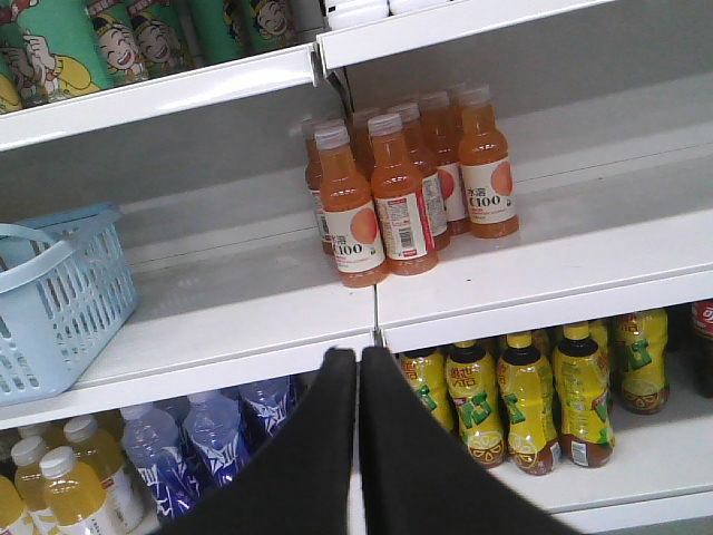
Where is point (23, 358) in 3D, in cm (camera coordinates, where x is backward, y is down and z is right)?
(-57.9, 11.1, -34.6)

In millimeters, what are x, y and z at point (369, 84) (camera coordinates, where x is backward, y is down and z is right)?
(-841, -255, 21)

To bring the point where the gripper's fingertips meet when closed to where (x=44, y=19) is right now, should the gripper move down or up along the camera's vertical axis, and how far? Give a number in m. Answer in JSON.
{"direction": "up", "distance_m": 0.245}

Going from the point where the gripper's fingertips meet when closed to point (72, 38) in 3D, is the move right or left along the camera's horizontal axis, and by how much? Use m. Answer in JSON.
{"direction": "left", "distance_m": 0.267}

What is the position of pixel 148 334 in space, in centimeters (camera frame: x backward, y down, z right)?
(-71.0, 10.7, -26.5)

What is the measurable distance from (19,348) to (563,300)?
1.846 feet

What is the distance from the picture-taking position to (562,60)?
0.813m

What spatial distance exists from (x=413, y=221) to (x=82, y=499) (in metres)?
0.548

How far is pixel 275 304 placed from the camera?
2.322ft

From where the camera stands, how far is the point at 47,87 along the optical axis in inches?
21.13

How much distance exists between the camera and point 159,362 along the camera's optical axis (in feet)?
2.084

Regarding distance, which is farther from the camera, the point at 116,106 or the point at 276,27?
the point at 276,27

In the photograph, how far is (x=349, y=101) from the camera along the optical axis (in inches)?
33.36

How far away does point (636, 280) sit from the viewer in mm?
565

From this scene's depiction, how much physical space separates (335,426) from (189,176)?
0.863 meters

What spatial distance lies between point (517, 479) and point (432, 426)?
0.736 metres

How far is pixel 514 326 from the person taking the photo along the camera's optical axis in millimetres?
582

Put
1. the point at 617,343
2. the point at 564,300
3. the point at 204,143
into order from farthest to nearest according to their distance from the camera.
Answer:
the point at 204,143, the point at 617,343, the point at 564,300

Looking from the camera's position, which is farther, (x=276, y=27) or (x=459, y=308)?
(x=276, y=27)

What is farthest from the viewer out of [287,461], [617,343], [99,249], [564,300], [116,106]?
[617,343]

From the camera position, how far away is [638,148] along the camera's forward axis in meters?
0.850

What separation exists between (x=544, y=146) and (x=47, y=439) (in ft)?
2.752

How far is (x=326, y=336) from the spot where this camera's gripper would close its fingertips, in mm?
491

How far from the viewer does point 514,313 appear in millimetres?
578

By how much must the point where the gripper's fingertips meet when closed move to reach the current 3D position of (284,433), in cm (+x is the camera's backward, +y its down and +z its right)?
(3.8, -0.3, -1.1)

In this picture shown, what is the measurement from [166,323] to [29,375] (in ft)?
0.556

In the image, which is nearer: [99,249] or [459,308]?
[459,308]
